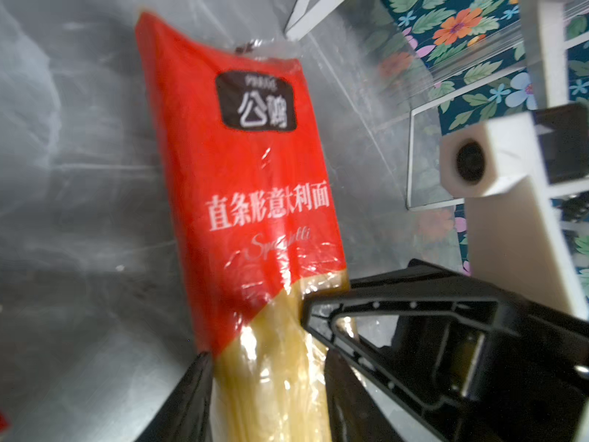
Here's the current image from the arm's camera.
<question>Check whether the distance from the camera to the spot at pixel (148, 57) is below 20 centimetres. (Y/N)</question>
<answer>Y</answer>
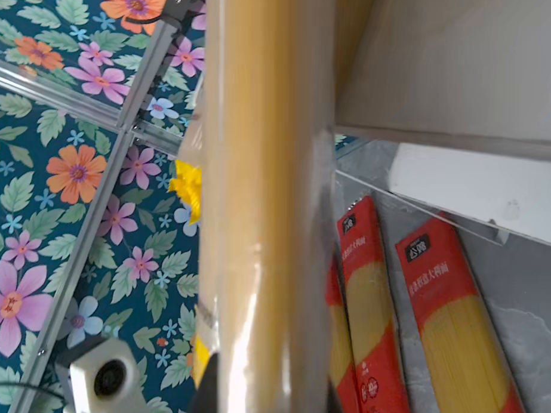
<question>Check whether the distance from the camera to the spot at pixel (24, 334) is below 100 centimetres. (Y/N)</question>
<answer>Y</answer>
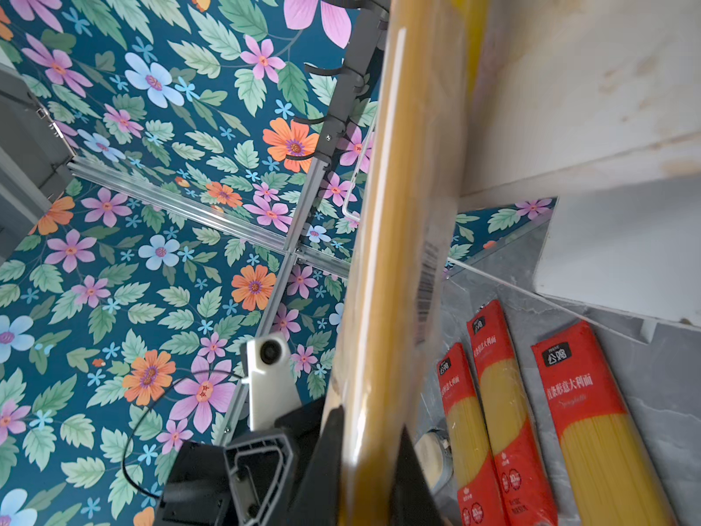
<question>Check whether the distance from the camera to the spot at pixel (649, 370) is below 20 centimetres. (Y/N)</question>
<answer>N</answer>
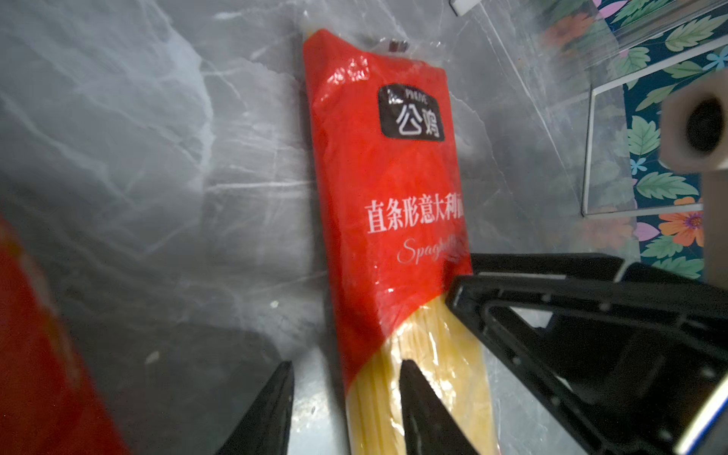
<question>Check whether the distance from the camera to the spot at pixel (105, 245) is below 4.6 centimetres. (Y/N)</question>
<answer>N</answer>
